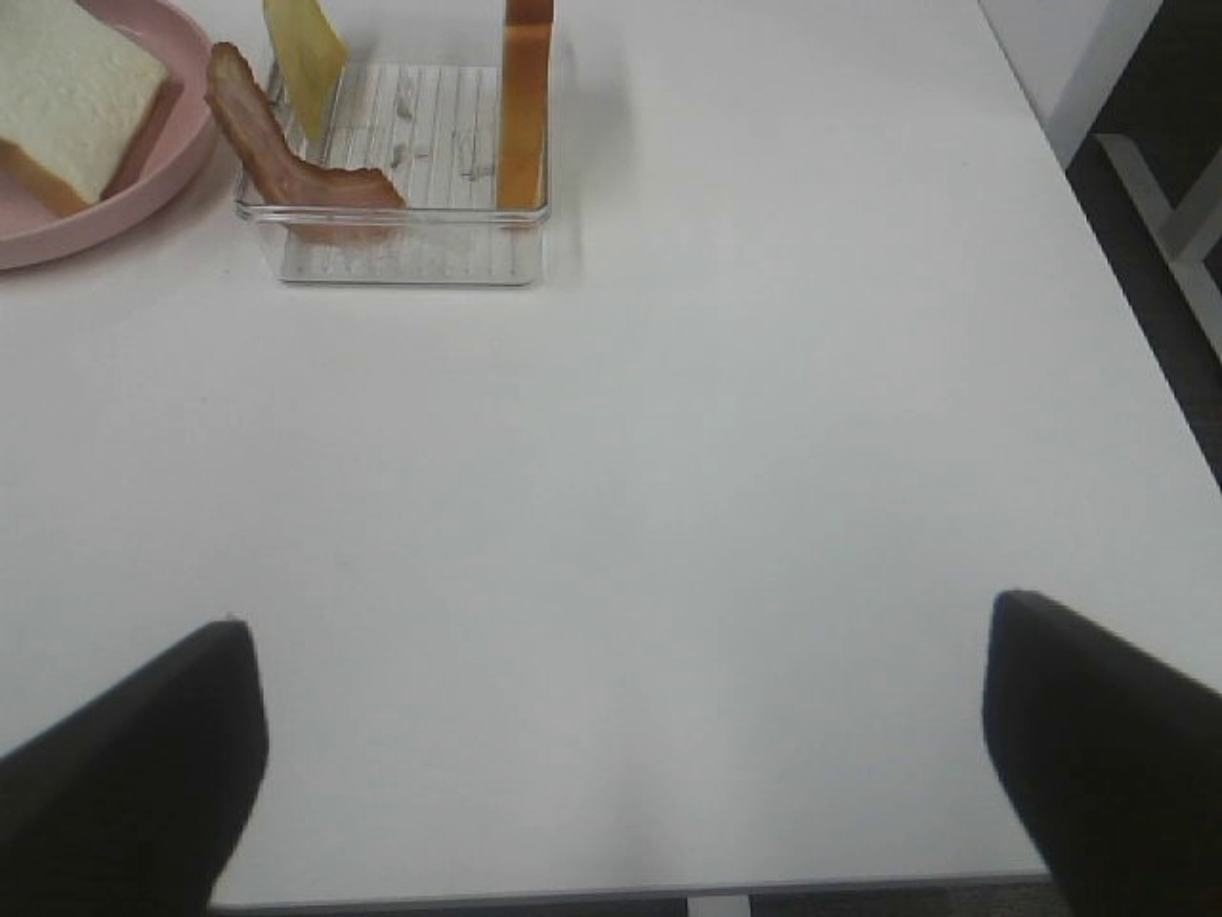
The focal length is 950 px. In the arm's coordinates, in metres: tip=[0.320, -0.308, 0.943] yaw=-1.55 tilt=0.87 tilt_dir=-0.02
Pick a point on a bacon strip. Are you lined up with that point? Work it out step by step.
Bacon strip: pixel (287, 180)
Where the gripper would land if lowered straight down: (555, 846)
Error right in the picture ≈ -0.127 m
Error up in the picture ≈ 0.274 m
Picture right, in the arm's axes = (cos(yaw), sin(yaw)) = (cos(-1.55), sin(-1.55)) = (0.021, -1.000)
Picture up, in the arm's axes = (-sin(yaw), cos(yaw)) = (1.000, 0.021)
Move = error right × picture right + error up × picture up = -0.127 × (0.021, -1.000) + 0.274 × (1.000, 0.021) = (0.271, 0.133) m
New position = tip + move = (0.320, -0.308) + (0.271, 0.133) = (0.591, -0.175) m
Distance to move = √(0.271² + 0.133²) = 0.302 m
Lined up (within 0.02 m)? 0.302 ≥ 0.02, so no
